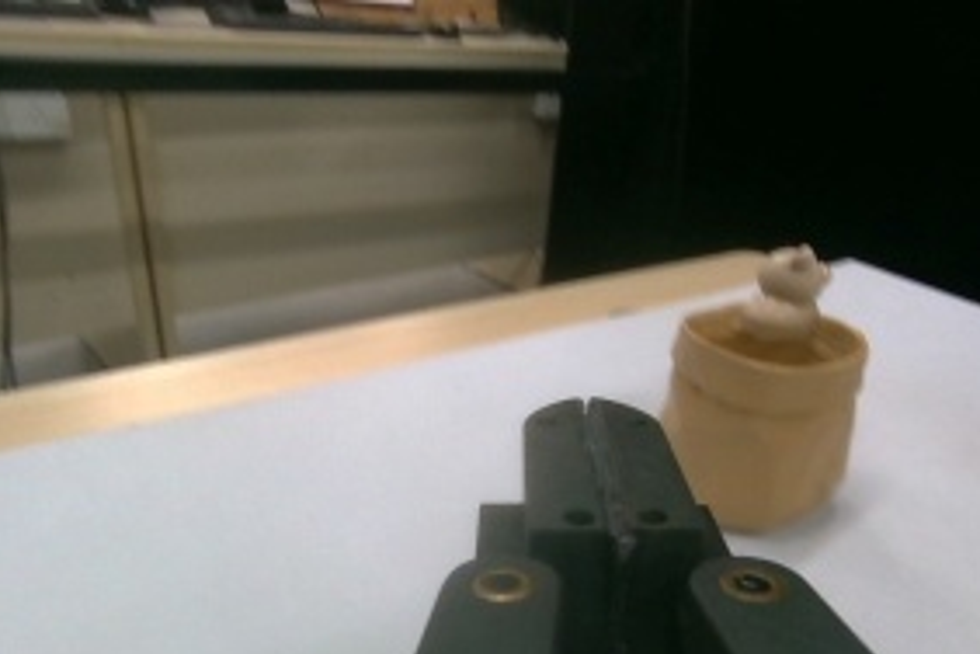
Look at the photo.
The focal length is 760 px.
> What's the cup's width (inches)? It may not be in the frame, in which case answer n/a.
2.9 inches
